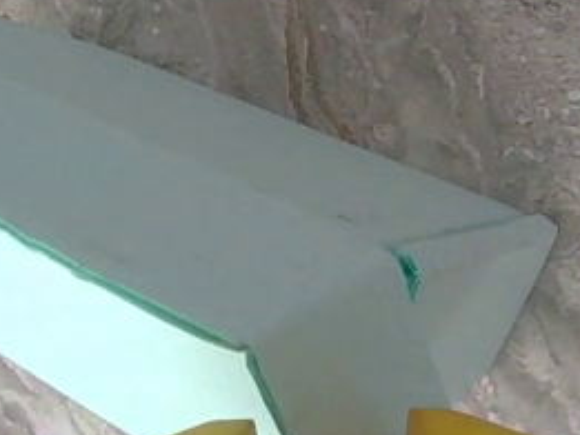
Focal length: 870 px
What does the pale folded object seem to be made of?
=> It seems to be made of thin card or paperboard.
Need the farther of the spot at (x=374, y=429) and the spot at (x=50, y=351) from the camera. Tell me briefly.
=> Looks like the spot at (x=50, y=351).
The spot at (x=267, y=358) to the box at pixel (x=54, y=149), how far? Answer in cm. Tell me briefly.
=> Straight line: 5.1 centimeters.
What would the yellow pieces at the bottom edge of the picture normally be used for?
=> Gripping and picking things up
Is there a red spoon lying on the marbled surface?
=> No, there isn't.
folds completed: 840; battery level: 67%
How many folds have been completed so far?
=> 840 folds
Roughly how far is the spot at (x=345, y=407) from the spot at (x=261, y=65) in the actual scene? Answer in cm. Tell me briefly.
=> About 15.7 centimeters.
